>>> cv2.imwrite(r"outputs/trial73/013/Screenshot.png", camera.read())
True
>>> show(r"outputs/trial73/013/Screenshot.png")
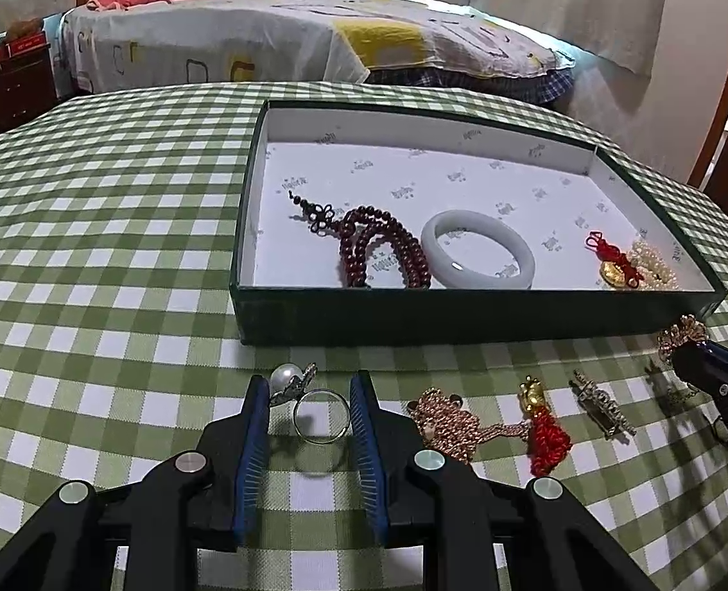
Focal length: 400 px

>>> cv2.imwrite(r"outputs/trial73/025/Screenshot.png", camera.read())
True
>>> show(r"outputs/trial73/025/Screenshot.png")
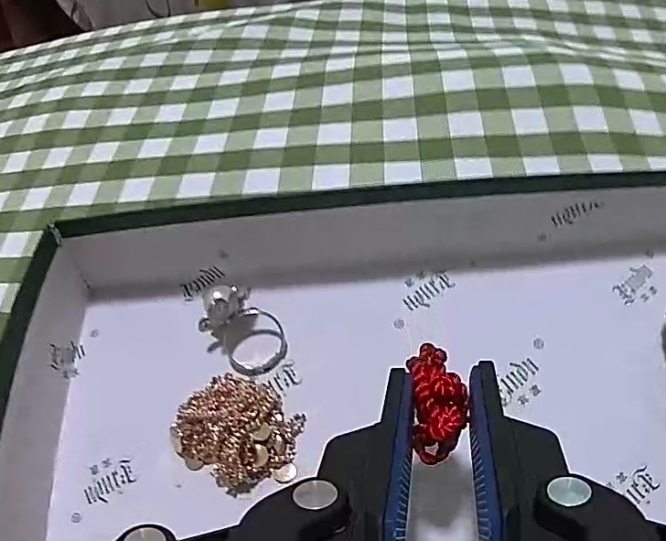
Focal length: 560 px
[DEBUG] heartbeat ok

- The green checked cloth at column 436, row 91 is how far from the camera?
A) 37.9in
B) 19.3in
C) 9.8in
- C
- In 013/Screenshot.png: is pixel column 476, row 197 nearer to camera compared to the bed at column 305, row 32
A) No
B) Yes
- B
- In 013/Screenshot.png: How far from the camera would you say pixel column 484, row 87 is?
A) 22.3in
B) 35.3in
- B
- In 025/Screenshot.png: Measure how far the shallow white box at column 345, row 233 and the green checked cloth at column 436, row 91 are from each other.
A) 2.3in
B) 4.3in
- B
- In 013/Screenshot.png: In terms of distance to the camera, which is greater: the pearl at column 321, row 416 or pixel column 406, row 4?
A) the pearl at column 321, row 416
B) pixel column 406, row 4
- B
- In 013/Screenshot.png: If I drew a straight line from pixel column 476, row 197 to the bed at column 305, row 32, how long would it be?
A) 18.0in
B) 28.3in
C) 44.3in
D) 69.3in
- A
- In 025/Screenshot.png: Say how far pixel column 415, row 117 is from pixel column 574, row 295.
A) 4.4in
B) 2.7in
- A
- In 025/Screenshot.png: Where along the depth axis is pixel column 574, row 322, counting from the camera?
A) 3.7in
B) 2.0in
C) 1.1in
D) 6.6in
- D
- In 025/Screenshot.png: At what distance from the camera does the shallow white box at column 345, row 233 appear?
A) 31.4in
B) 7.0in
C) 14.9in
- B
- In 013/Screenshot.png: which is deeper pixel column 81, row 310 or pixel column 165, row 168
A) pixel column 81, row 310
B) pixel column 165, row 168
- B
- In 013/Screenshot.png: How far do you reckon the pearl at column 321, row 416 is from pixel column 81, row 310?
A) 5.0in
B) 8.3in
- A
